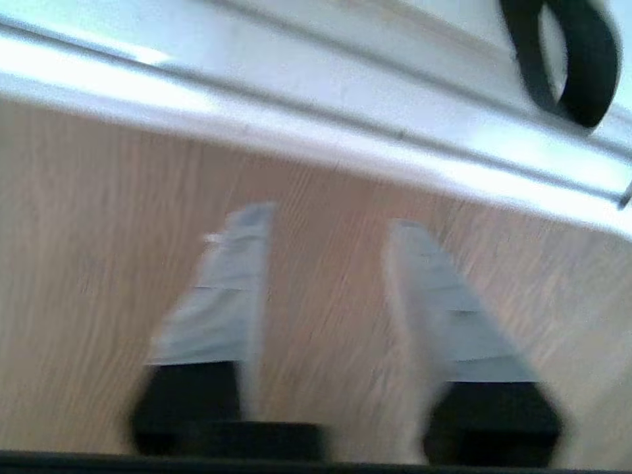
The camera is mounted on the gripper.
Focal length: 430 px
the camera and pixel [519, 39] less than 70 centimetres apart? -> yes
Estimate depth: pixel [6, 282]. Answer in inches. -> approx. 12.4 inches
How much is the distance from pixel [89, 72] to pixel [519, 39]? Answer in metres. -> approx. 0.272 metres
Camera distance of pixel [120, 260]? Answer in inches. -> approx. 13.7 inches
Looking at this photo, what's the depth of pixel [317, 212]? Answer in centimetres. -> approx. 41.5 centimetres
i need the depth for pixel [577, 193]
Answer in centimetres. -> approx. 45.2 centimetres
